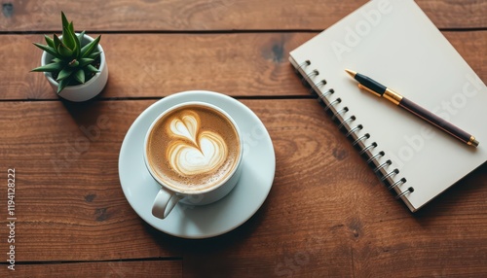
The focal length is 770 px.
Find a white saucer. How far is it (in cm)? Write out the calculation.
Pixel: (206, 213)
Edge pixels: (121, 180), (275, 164)
Size in pixels = sqrt((275 - 121)**2 + (180 - 164)**2) = 155 px
Physical size ~ 14.7 cm
Depth = focal length * physical size / size in pixels = 770 * 14.7 / 155 = 73.0 cm
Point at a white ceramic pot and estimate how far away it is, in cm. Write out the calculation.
Pixel: (82, 87)
Edge pixels: (50, 83), (107, 75)
Size in pixels = sqrt((107 - 50)**2 + (83 - 75)**2) = 58 px
Physical size ~ 5.7 cm
Depth = focal length * physical size / size in pixels = 770 * 5.7 / 58 = 75.7 cm
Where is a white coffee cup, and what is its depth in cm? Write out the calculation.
Pixel: (184, 152)
Edge pixels: (164, 218), (206, 103)
Size in pixels = sqrt((206 - 164)**2 + (218 - 103)**2) = 122 px
Physical size ~ 11.2 cm
Depth = focal length * physical size / size in pixels = 770 * 11.2 / 122 = 70.7 cm
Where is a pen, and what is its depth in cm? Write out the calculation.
Pixel: (412, 107)
Edge pixels: (345, 70), (477, 144)
Size in pixels = sqrt((477 - 345)**2 + (144 - 70)**2) = 151 px
Physical size ~ 15.0 cm
Depth = focal length * physical size / size in pixels = 770 * 15.0 / 151 = 76.5 cm
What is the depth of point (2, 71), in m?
0.787
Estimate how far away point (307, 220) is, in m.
0.755
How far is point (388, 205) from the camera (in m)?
0.759
